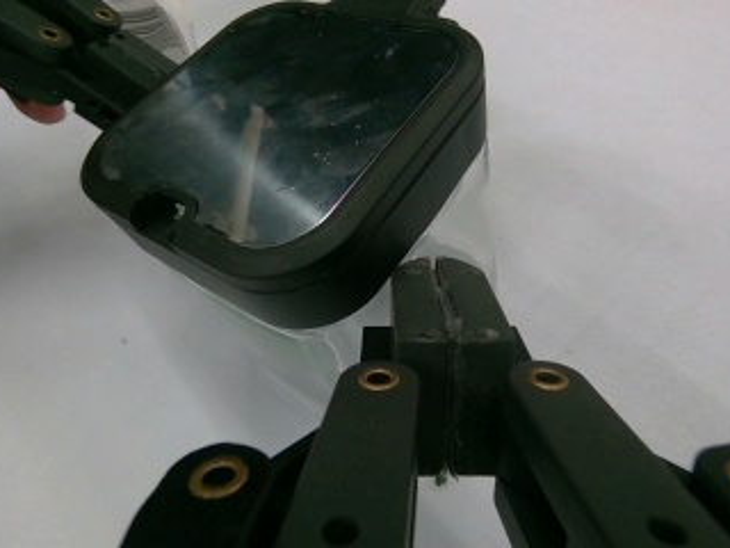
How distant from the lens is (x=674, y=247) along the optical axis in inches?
6.11

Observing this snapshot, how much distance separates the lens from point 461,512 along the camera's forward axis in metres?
0.130

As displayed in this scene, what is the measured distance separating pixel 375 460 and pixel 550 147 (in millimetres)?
172

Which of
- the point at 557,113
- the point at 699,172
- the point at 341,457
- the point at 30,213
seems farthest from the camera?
the point at 30,213

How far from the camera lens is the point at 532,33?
0.240m

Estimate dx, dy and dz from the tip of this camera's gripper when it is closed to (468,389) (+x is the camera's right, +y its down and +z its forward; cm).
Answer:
(0.1, 1.0, -3.5)

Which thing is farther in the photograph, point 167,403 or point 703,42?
point 703,42

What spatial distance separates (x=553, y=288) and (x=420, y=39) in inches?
3.54

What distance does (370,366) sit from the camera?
7.4 centimetres

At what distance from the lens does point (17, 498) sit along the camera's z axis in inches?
6.54

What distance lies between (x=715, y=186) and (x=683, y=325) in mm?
58

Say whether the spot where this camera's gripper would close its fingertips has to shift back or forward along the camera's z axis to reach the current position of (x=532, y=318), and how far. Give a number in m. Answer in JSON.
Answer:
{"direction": "forward", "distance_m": 0.043}

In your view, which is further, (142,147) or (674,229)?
(674,229)

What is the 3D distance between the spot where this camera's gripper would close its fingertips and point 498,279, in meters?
0.062

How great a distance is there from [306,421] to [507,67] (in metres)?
0.182

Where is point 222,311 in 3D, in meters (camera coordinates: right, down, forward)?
(-0.053, 0.014, 0.190)

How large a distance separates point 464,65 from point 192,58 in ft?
0.213

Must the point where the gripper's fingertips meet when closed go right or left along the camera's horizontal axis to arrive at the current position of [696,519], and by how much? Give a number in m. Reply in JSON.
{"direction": "right", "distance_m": 0.017}

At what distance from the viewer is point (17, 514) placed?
6.41 inches

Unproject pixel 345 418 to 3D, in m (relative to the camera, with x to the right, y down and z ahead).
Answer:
(-0.002, 0.019, 0.063)

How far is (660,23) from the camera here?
0.721 ft

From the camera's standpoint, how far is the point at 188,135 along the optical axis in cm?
11.3

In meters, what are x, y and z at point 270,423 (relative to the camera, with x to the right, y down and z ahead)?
(-0.030, 0.047, 0.159)

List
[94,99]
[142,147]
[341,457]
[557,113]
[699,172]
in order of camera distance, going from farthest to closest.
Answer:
[557,113] → [699,172] → [94,99] → [142,147] → [341,457]

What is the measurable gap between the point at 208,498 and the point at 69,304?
0.620ft

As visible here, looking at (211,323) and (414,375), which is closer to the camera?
(414,375)

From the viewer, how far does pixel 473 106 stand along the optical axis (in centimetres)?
10.0
